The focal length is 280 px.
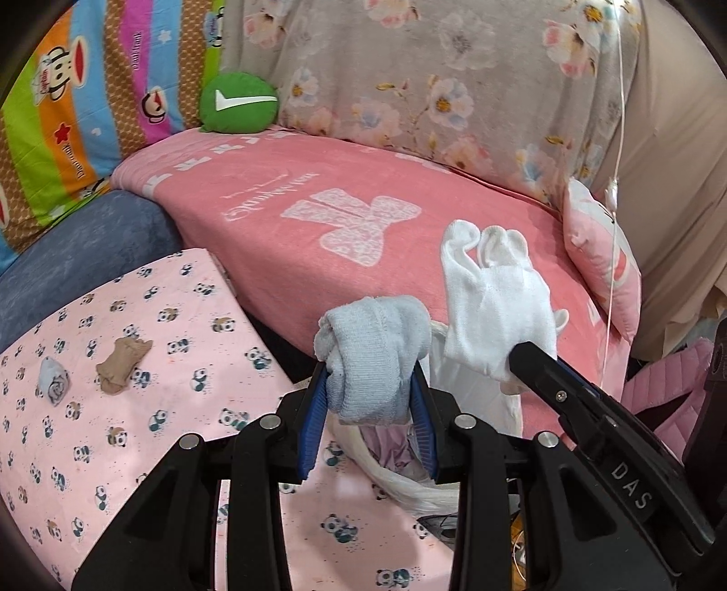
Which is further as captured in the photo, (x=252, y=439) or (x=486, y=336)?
(x=486, y=336)

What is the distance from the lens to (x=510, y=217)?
26.88 inches

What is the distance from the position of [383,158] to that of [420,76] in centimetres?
32.0

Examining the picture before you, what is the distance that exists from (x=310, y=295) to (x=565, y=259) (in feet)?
2.042

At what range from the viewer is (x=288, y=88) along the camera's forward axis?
86.2 centimetres

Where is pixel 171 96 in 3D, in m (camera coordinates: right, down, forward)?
(-0.746, -0.760, 0.639)

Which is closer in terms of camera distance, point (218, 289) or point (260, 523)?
point (260, 523)

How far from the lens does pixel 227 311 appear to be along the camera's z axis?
37.6 centimetres

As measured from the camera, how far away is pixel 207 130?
2.855 ft

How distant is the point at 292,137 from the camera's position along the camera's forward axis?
0.915 metres

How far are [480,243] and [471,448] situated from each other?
0.104 meters

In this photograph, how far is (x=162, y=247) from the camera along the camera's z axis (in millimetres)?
610

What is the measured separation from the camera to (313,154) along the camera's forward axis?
77.9 centimetres

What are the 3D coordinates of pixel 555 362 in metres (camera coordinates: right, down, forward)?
(0.085, 0.029, 0.105)

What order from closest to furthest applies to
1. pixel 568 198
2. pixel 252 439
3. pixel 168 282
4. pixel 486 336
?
pixel 252 439 < pixel 486 336 < pixel 168 282 < pixel 568 198

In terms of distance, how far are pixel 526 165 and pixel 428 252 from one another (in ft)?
1.885

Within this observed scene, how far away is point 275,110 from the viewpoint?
3.124 ft

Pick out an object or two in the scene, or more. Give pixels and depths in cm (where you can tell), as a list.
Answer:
- rolled-up pale blue sock [373, 359]: 10.1 cm
- panda-print table [136, 387]: 25.5 cm
- small blue roll [55, 380]
- beige sock [123, 364]
- pink bed cover [364, 218]: 53.7 cm
